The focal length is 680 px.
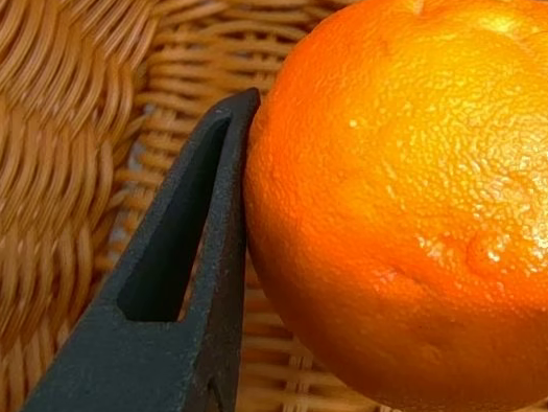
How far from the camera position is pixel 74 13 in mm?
157

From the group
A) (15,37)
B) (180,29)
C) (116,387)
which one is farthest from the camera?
(180,29)

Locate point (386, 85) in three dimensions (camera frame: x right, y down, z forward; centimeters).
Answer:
(1.5, -1.6, 9.1)

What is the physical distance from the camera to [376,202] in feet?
0.29

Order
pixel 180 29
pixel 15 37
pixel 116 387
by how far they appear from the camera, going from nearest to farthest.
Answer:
pixel 116 387 < pixel 15 37 < pixel 180 29

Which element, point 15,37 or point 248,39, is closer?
point 15,37

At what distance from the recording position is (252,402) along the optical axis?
6.77 inches

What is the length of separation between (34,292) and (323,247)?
0.09 meters

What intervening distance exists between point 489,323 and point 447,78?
3.3 cm

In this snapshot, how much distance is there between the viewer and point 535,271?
0.09 metres

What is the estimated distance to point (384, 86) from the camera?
9.1 centimetres

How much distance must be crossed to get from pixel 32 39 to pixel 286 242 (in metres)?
0.08

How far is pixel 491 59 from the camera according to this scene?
0.294 feet

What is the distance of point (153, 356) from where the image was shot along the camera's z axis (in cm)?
8.1

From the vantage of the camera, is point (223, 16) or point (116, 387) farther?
point (223, 16)

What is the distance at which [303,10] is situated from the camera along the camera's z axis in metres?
0.19

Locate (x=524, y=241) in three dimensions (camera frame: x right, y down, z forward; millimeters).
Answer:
(33, 5, 85)

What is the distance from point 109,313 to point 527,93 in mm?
61

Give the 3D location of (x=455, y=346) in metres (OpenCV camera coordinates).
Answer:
(0.025, 0.019, 0.091)

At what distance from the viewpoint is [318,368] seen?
17.5 centimetres

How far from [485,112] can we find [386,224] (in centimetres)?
2.0

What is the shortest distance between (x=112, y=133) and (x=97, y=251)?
0.095 feet
